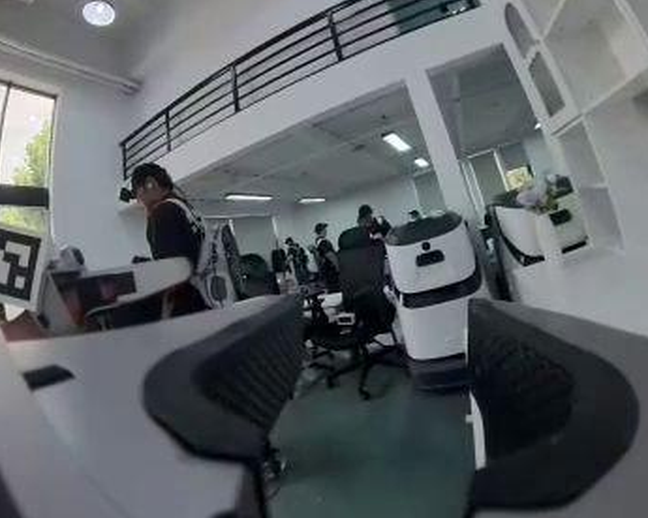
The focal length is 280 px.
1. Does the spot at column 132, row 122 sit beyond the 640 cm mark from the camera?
no
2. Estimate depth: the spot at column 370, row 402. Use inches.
It's roughly 74.7 in from the lens.
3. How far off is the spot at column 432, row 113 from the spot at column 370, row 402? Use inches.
About 90.0 in, straight-line.
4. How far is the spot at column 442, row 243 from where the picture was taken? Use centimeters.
156.9 cm, roughly.
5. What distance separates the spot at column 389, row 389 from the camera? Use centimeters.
195.9 cm from the camera.
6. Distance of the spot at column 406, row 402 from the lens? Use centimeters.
About 173.5 cm.
